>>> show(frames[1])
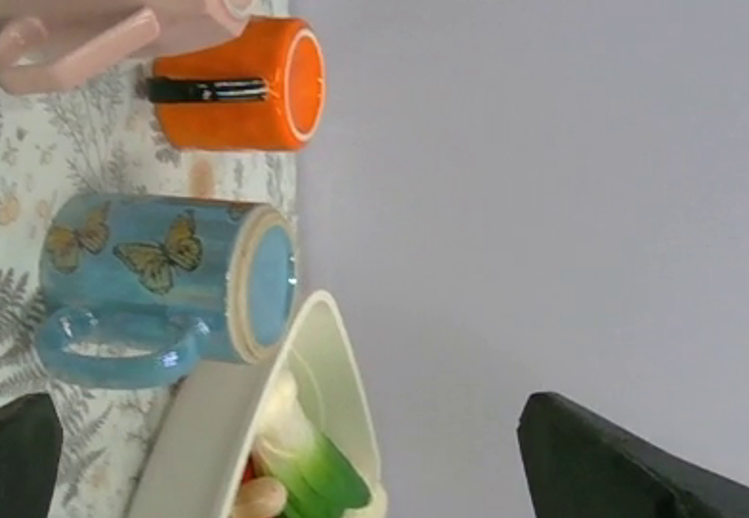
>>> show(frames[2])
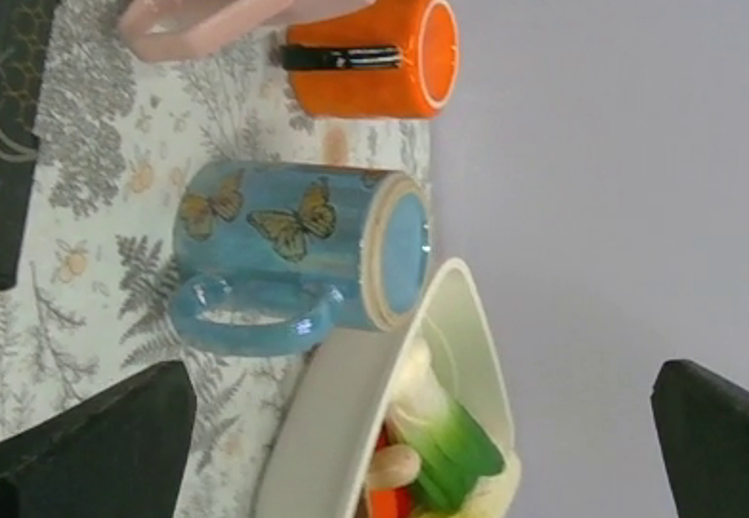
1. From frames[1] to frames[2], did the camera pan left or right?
Left.
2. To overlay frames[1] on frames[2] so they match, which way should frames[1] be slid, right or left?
Right.
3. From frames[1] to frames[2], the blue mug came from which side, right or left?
Left.
